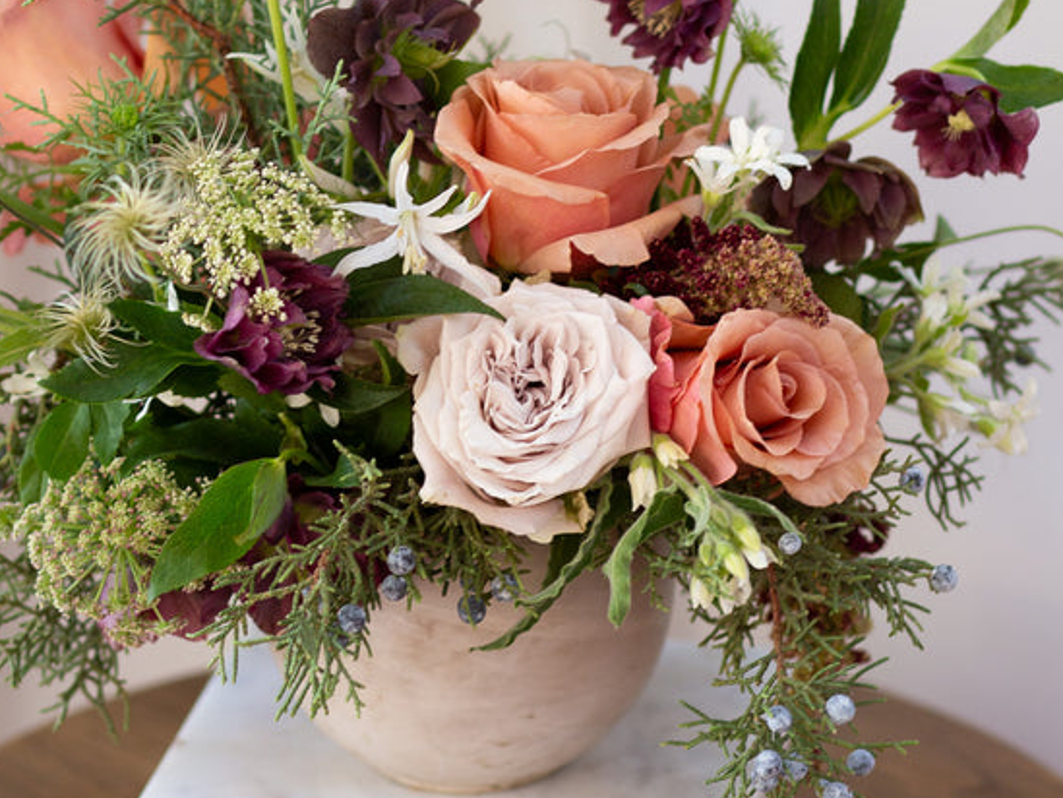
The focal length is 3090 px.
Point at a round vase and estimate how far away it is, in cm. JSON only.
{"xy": [496, 690], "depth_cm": 116.6}
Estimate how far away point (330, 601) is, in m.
1.091
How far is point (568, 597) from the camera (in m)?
1.146
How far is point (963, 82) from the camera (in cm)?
109.6
